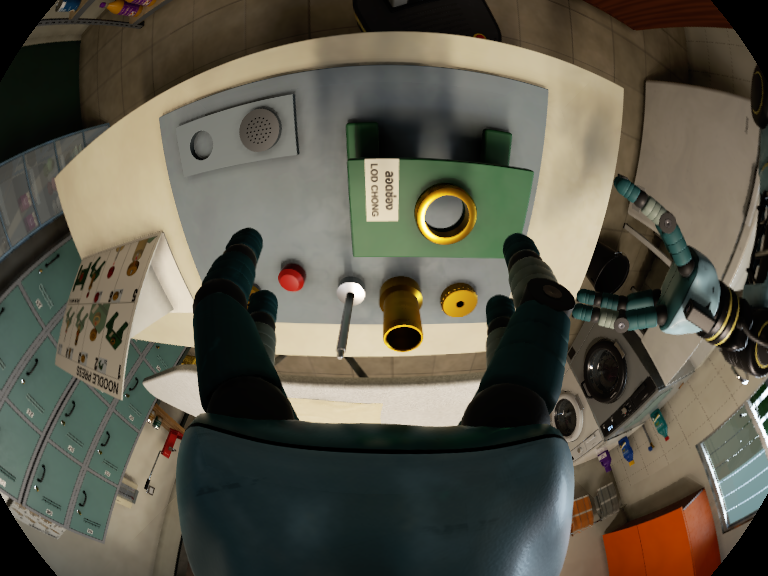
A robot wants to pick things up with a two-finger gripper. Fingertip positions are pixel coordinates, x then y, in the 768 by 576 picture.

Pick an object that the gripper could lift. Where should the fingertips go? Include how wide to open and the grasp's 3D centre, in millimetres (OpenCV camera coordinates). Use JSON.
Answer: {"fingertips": [[228, 105], [236, 168]], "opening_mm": 90, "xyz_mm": [-202, -200, 267]}

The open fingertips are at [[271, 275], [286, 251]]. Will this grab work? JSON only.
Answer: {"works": false, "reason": "slips"}

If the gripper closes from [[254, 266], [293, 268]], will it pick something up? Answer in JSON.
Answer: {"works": false, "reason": "finger_hits_object"}

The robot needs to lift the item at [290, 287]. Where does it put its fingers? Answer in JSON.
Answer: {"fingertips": [[277, 264], [311, 283]]}

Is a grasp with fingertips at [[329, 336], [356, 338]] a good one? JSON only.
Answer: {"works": true}

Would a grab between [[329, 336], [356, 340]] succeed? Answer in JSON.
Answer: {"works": true}

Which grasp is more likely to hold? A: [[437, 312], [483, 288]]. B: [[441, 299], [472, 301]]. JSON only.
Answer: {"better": "A", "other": "too_narrow"}

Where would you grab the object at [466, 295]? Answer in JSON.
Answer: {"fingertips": [[448, 317], [473, 278]]}

